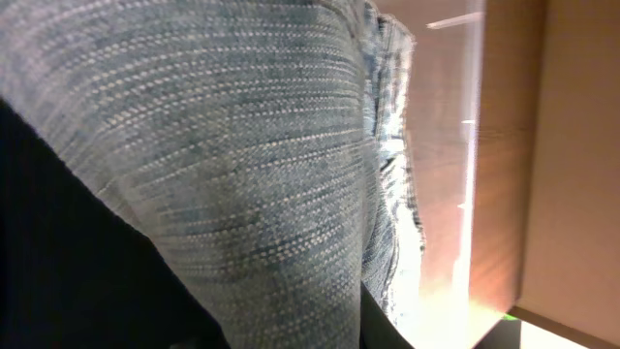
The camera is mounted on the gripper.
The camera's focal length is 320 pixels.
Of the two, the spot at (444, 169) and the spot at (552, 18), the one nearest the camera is the spot at (444, 169).
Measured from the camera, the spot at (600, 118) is 55.6 cm away.
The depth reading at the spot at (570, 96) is 58.3 cm.
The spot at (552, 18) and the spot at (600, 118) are 20.5 cm apart.
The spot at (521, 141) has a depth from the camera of 59.2 cm.
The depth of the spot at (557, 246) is 63.7 cm.
